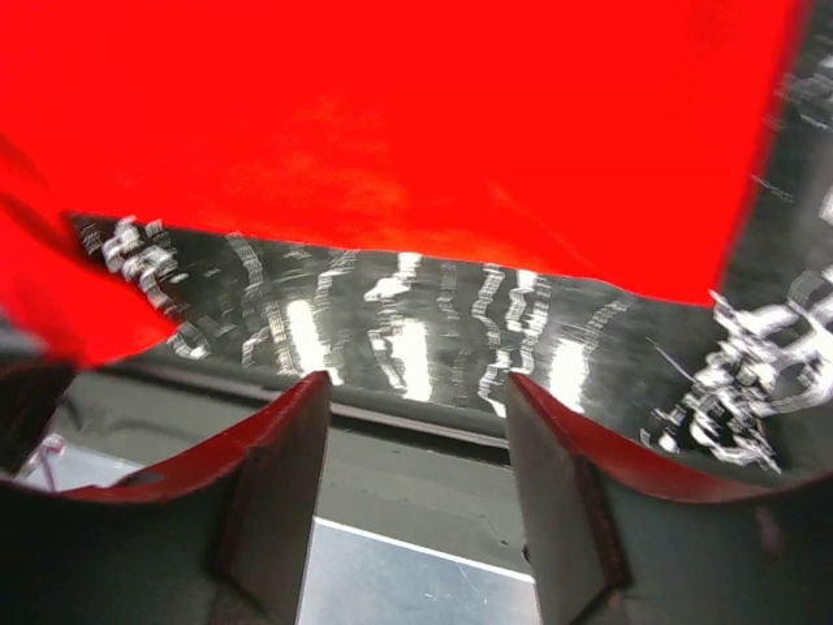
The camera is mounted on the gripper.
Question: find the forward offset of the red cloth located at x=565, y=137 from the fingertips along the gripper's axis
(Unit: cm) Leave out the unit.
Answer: 8.6

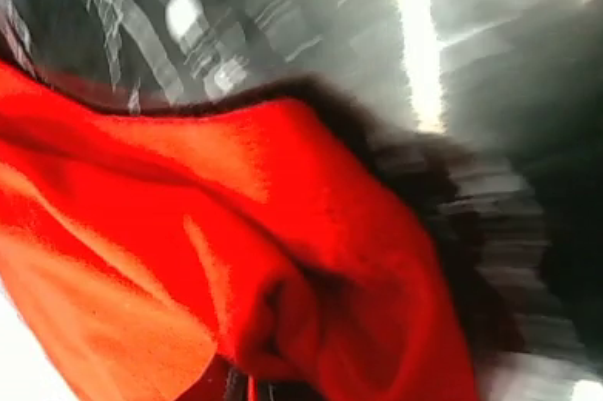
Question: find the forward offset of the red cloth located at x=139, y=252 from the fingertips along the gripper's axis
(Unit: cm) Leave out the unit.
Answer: 1.3

